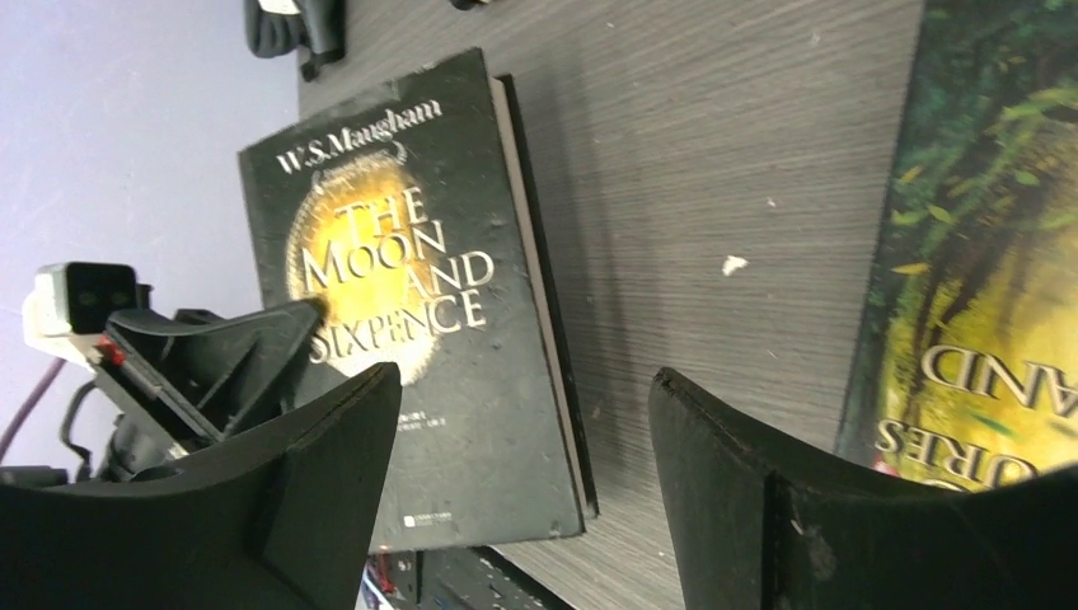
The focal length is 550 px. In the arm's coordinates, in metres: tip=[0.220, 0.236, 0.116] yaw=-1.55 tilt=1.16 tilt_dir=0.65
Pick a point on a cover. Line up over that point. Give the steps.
Cover: pixel (960, 420)
Spot straight below the gripper: (742, 351)
Error right in the picture ≈ 0.074 m
Error up in the picture ≈ -0.011 m
Picture right, in the arm's axes = (cos(yaw), sin(yaw)) = (cos(-1.55), sin(-1.55)) = (0.021, -1.000)
Picture up, in the arm's axes = (-sin(yaw), cos(yaw)) = (1.000, 0.021)
Move = error right · picture right + error up · picture up = 0.074 · (0.021, -1.000) + (-0.011) · (1.000, 0.021) = (-0.009, -0.074) m
Target = tip + move = (0.220, 0.236) + (-0.009, -0.074) = (0.211, 0.162) m
Distance to move = √((-0.009)² + (-0.074)²) = 0.075 m
Lined up to begin with (within 0.02 m)? 0.075 ≥ 0.02, so no
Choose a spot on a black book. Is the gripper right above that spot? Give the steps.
Black book: pixel (394, 219)
Spot straight below the gripper: (742, 351)
Error right in the picture ≈ -0.123 m
Error up in the picture ≈ 0.058 m
Picture right, in the arm's axes = (cos(yaw), sin(yaw)) = (cos(-1.55), sin(-1.55)) = (0.021, -1.000)
Picture up, in the arm's axes = (-sin(yaw), cos(yaw)) = (1.000, 0.021)
Move = error right · picture right + error up · picture up = -0.123 · (0.021, -1.000) + 0.058 · (1.000, 0.021) = (0.055, 0.124) m
Target = tip + move = (0.220, 0.236) + (0.055, 0.124) = (0.275, 0.360) m
Distance to move = √(0.055² + 0.124²) = 0.136 m
Lined up (within 0.02 m)? 0.136 ≥ 0.02, so no
